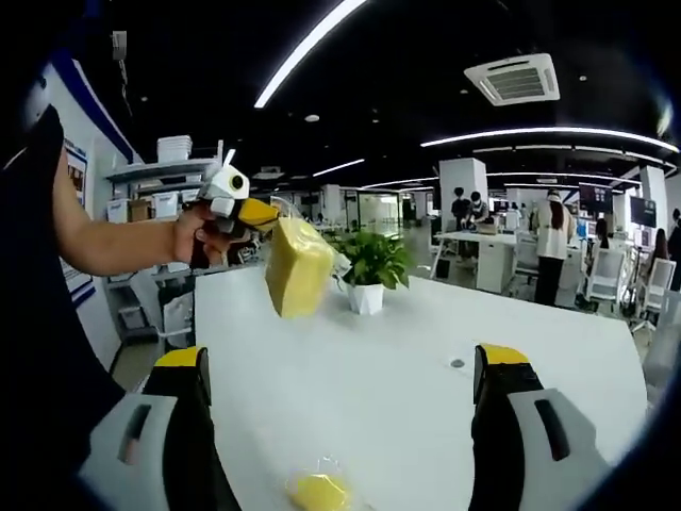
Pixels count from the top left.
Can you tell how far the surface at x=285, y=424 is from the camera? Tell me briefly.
The surface at x=285, y=424 has a depth from the camera of 35 cm.
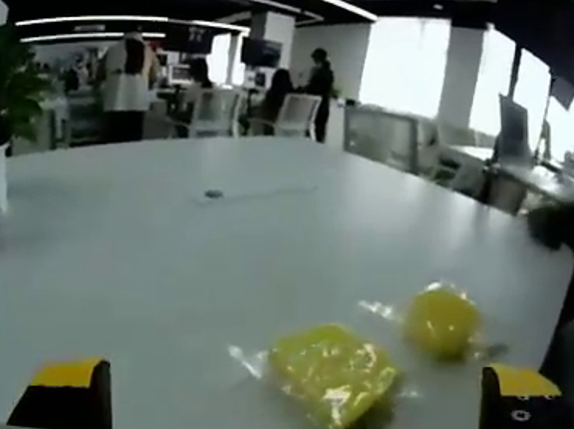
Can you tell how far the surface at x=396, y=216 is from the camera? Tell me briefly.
The surface at x=396, y=216 has a depth from the camera of 65 cm.
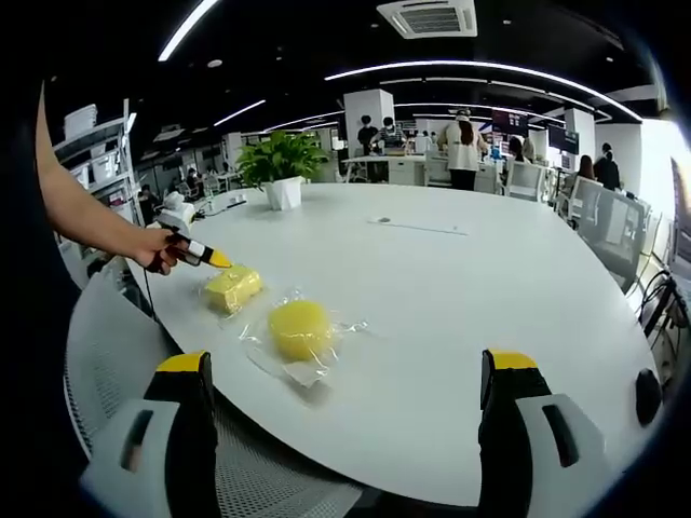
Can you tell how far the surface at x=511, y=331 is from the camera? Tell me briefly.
The surface at x=511, y=331 has a depth from the camera of 24 cm.
